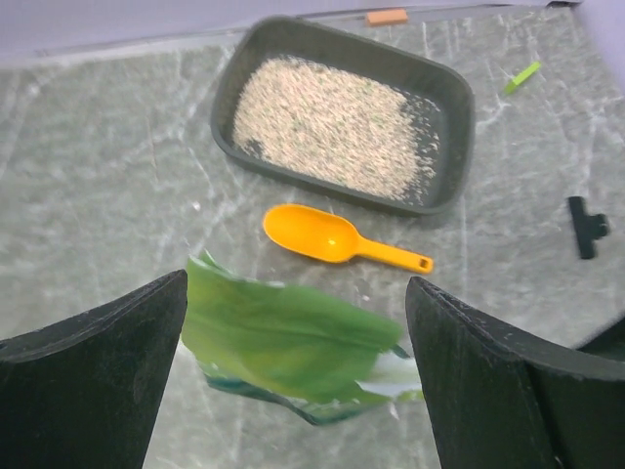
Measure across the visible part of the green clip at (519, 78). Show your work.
True size: about 8.3 cm
Edge pixels: (504, 92), (539, 62)
Size in pixels = sqrt((539 - 504)^2 + (92 - 62)^2) = 46 px
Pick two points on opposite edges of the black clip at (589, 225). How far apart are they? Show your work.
True size: about 4.9 cm
Edge pixels: (574, 229), (606, 222)
Size in pixels = sqrt((606 - 574)^2 + (229 - 222)^2) = 33 px
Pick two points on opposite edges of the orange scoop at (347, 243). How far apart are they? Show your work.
True size: about 23.2 cm
Edge pixels: (264, 217), (432, 270)
Size in pixels = sqrt((432 - 264)^2 + (270 - 217)^2) = 176 px
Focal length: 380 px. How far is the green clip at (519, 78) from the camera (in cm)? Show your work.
Depth = focal length * true size / size in pixels = 380 * 8.3 / 46 = 68.6 cm
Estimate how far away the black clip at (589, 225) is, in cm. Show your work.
Depth = focal length * true size / size in pixels = 380 * 4.9 / 33 = 56.4 cm
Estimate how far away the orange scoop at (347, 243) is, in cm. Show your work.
Depth = focal length * true size / size in pixels = 380 * 23.2 / 176 = 50.1 cm
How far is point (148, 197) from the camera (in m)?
0.513
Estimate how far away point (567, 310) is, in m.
0.539
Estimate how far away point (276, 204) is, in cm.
53.4
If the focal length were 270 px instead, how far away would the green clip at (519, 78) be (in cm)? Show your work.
Depth = focal length * true size / size in pixels = 270 * 8.3 / 46 = 48.7 cm
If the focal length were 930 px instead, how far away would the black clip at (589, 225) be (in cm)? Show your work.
Depth = focal length * true size / size in pixels = 930 * 4.9 / 33 = 138.1 cm
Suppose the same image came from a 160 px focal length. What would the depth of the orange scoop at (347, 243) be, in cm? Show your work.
Depth = focal length * true size / size in pixels = 160 * 23.2 / 176 = 21.1 cm
